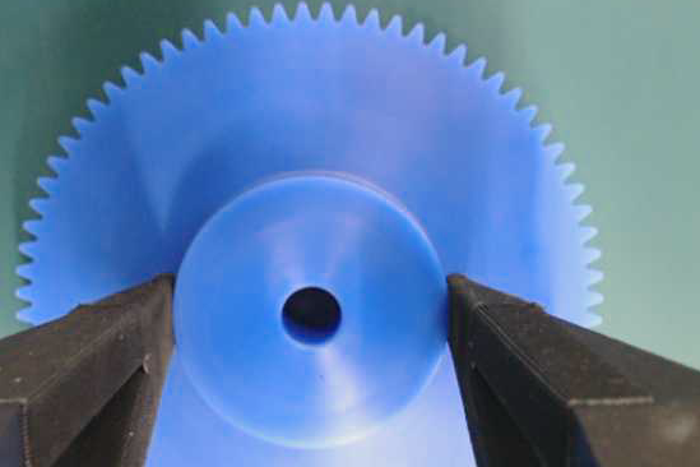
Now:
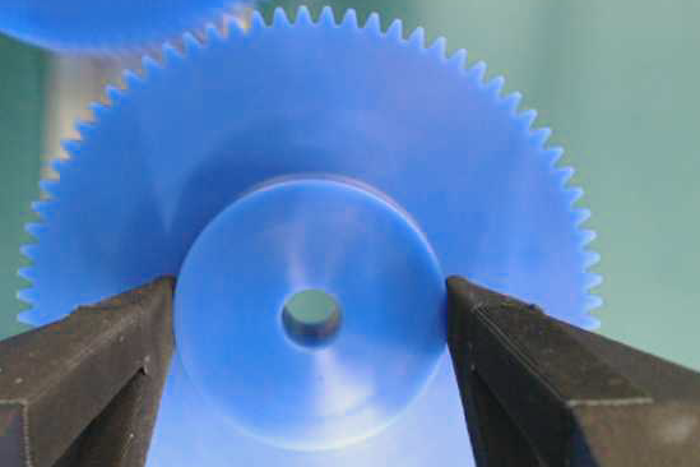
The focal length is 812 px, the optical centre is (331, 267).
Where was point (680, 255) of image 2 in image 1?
[683, 117]
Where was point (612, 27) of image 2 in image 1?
out of view
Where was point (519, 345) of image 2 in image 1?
on the gripper
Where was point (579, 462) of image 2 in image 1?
on the gripper
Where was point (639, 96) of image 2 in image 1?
out of view
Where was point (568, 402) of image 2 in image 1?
on the gripper
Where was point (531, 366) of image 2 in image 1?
on the gripper
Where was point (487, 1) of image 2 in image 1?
out of view
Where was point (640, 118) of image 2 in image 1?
out of view
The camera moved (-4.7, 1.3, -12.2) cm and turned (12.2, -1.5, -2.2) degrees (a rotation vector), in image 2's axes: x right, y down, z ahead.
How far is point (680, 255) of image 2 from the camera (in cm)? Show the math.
Match in image 1: (683, 117)
Lens distortion: small
With the camera's turn undone = (683, 117) rotated by (-12.2, 1.5, 2.2) degrees = (705, 305)
Shift in y = 305 - 255 = 50 px
Pixels from centre = 305 - 267 = 38 px
Depth = (focal length × move down - pixels from centre × move ahead) / shift = (812 × 1.3 - 38 × (-12.2)) / 50 = (1055.6 - (-463.6)) / 50 = 1519.2 / 50 = 30.4 cm
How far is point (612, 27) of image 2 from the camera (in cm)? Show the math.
Match in image 1: out of view, so can't triangulate
Depth ≈ 30.9 cm
